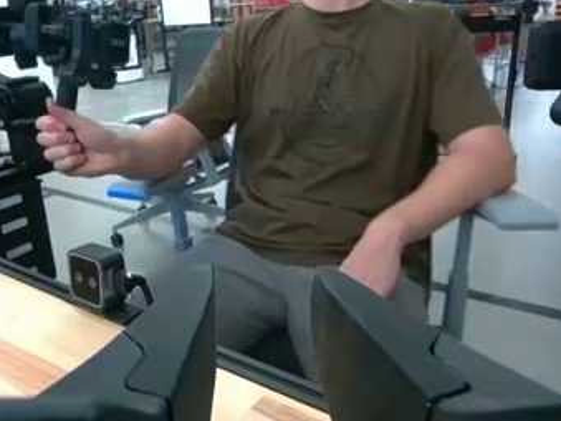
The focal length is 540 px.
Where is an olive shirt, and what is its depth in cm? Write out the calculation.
Position in the image: (348, 88)
Edges: (233, 163), (480, 73)
Apparent size = √((480 - 233)² + (163 - 73)²) = 263 px
True size ≈ 35.2 cm
Depth = focal length · true size / apparent size = 540 · 35.2 / 263 = 72.3 cm
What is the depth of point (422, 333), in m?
0.074
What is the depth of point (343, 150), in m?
0.698
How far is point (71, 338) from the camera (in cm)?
44.5
